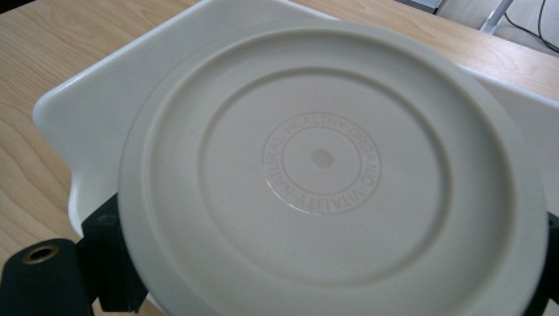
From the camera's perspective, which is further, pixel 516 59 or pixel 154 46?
pixel 516 59

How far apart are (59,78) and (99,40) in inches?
2.32

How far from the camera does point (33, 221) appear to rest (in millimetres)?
173

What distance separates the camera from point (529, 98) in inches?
4.62

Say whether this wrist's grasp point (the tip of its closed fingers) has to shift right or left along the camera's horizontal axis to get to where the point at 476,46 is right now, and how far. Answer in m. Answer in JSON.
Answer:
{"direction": "right", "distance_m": 0.193}

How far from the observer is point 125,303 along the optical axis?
6.4 centimetres

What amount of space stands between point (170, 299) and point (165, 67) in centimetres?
12.4

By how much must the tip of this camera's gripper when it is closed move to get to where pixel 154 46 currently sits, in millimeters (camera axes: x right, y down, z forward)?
(-68, -60, 25)

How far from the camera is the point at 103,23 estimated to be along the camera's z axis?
295 mm

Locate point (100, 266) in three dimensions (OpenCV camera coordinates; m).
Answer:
(-0.039, 0.024, 0.062)

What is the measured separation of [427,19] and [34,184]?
1.285 ft

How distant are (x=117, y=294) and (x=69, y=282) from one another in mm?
15

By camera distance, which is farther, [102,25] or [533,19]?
[533,19]

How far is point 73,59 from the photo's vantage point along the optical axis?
0.261 m

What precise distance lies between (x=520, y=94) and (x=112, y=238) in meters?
0.154

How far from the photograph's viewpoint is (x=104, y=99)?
0.412ft

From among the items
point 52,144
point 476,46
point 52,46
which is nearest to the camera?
point 52,144

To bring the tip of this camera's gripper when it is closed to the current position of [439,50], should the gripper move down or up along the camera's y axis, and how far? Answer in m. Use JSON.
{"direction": "up", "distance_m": 0.114}

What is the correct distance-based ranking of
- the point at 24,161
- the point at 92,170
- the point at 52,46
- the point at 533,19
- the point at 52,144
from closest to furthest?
the point at 52,144 < the point at 92,170 < the point at 24,161 < the point at 52,46 < the point at 533,19

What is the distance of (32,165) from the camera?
196 millimetres

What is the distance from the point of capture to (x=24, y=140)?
20.8 centimetres

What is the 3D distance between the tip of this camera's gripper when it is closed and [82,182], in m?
0.099

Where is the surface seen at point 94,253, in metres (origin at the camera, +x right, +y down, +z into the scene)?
(-0.040, 0.021, 0.062)

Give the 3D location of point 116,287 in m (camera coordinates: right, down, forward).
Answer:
(-0.036, 0.029, 0.063)

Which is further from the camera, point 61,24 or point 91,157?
point 61,24

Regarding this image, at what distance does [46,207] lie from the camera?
179 mm

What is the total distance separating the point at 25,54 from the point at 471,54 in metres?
0.425
